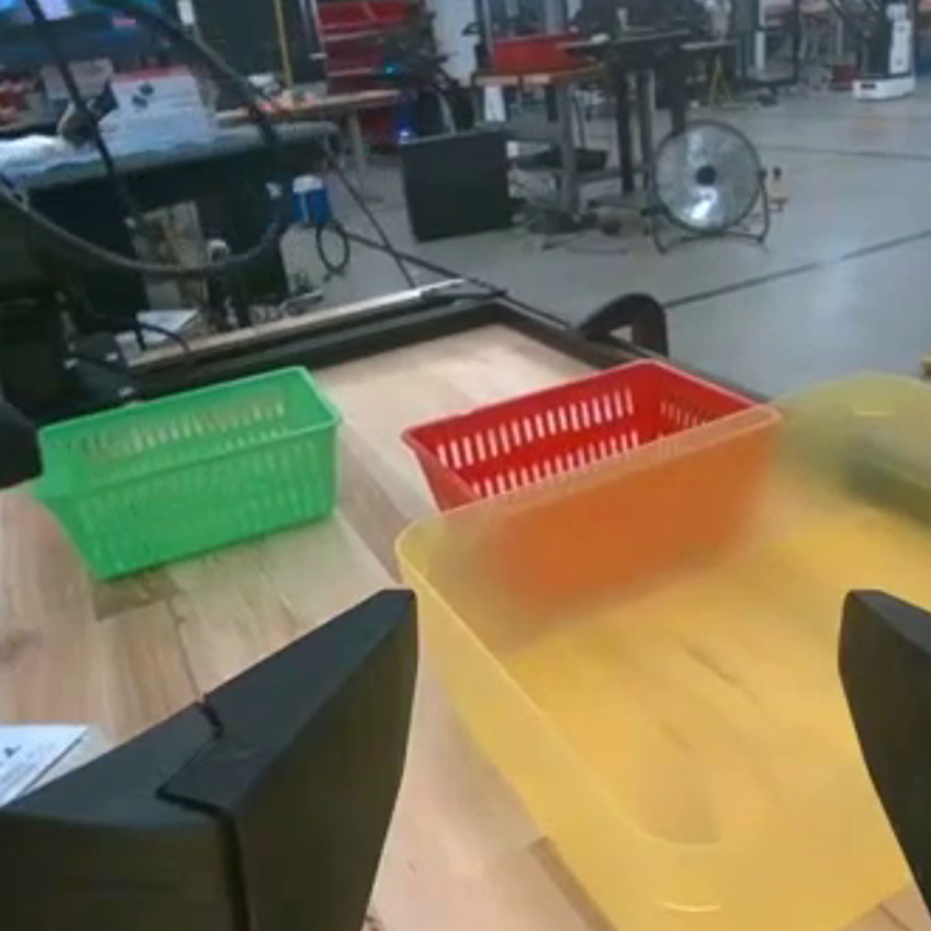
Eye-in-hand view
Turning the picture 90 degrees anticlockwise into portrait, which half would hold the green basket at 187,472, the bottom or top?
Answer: Bottom.
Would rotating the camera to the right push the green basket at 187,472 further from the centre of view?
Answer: Yes.
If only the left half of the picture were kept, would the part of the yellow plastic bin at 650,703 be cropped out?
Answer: Yes.
